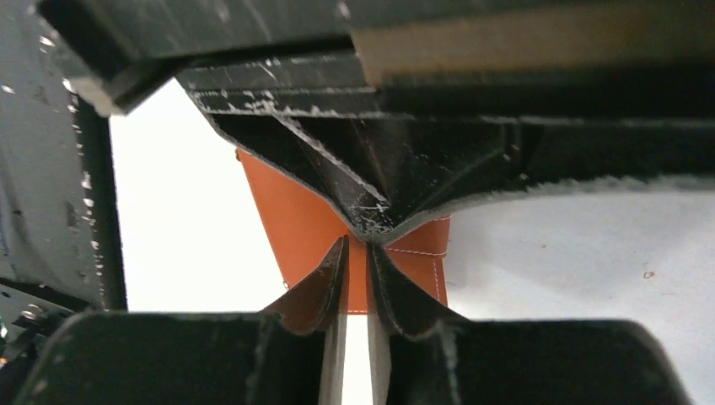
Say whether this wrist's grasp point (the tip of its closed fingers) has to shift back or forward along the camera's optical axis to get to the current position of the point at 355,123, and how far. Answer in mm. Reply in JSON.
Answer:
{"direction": "back", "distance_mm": 71}

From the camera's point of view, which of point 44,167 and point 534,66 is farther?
point 44,167

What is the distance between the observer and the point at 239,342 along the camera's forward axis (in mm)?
32

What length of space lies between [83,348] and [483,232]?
15.0 centimetres

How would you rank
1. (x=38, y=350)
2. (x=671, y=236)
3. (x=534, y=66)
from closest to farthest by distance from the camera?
(x=534, y=66)
(x=671, y=236)
(x=38, y=350)

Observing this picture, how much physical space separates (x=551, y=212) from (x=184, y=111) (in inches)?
6.26

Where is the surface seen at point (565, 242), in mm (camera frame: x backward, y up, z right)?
(-155, -17, 88)

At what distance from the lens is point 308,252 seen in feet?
0.542

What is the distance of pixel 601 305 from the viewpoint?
17.1cm

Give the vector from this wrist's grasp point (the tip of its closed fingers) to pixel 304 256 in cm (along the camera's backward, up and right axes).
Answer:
(-1.7, -0.7, -2.4)

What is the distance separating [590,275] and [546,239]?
0.029 metres

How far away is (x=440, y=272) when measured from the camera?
156mm

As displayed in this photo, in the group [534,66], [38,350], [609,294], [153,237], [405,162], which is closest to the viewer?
[534,66]

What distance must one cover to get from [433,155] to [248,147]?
0.137ft

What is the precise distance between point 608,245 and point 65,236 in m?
0.286

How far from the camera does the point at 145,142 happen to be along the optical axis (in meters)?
0.167

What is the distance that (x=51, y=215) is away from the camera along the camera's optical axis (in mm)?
205

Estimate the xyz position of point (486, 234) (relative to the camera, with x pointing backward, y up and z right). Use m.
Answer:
(-0.160, -0.014, 0.056)

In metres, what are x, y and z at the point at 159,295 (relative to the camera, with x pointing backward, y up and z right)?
(-0.233, -0.060, -0.130)

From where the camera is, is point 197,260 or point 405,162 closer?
point 405,162

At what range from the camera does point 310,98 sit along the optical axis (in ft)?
0.173

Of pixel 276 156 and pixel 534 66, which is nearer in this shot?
pixel 534 66

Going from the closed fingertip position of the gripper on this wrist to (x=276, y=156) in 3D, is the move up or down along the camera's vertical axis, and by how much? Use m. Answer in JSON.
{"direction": "up", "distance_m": 0.028}

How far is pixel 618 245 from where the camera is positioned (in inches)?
5.94

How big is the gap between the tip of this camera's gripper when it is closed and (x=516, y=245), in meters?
0.071

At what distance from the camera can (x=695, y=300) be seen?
15.9cm
